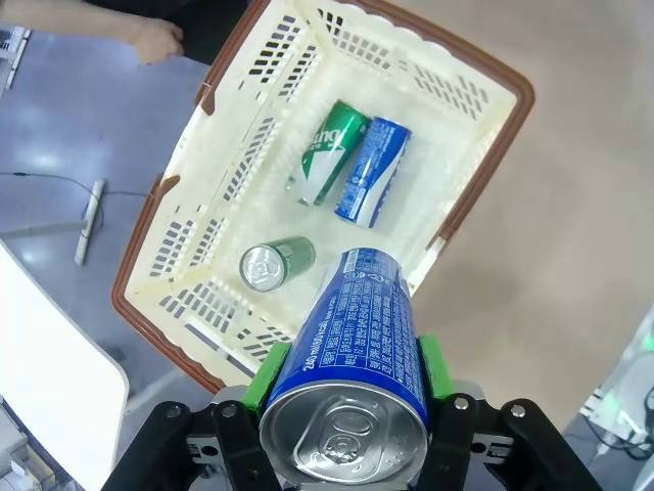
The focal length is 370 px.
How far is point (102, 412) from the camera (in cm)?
67.4
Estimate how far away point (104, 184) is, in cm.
164.4
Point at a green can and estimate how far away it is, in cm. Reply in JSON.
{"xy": [329, 151], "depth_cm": 43.0}
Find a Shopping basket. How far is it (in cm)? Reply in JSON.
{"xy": [481, 97], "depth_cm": 30.5}
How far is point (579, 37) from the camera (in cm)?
37.0
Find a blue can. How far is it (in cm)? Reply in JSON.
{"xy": [374, 170], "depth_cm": 41.9}
